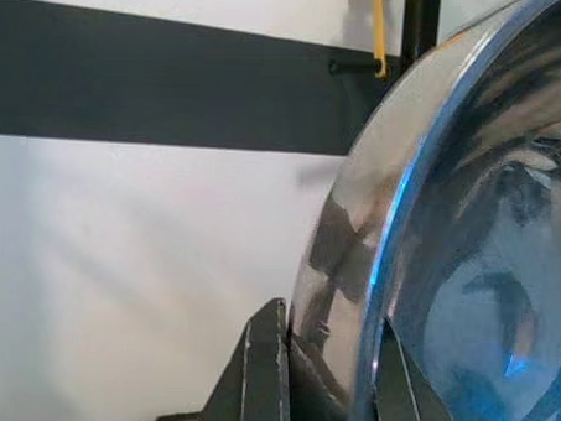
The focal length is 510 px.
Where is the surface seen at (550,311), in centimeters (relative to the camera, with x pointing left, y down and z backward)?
(-8.1, 3.0, -15.0)

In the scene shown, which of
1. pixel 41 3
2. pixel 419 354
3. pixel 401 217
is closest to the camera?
pixel 401 217

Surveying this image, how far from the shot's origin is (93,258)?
2.482 feet

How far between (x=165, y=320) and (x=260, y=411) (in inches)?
30.88

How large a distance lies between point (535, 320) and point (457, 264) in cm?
3.8

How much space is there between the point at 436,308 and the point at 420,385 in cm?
5.7

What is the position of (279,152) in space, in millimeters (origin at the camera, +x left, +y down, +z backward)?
(2, -95, -839)

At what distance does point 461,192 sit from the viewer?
0.419ft

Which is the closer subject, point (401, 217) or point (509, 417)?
point (401, 217)

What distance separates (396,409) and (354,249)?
23mm

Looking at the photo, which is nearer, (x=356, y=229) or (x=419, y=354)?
(x=356, y=229)

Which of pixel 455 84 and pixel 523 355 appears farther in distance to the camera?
pixel 523 355

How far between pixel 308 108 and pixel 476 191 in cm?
71.2

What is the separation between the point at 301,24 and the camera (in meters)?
0.80

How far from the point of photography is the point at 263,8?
77.3cm

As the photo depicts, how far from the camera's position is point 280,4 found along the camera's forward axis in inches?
30.85

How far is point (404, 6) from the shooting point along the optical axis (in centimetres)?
84.3

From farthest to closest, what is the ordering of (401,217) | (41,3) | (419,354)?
1. (41,3)
2. (419,354)
3. (401,217)

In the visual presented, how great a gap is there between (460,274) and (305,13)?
2.435 ft

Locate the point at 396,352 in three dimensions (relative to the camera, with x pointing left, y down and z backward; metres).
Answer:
(-0.018, 0.022, -0.077)

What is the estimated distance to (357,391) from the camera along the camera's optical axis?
69mm

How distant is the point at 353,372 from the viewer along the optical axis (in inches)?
2.75

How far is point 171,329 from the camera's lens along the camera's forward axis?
32.34 inches
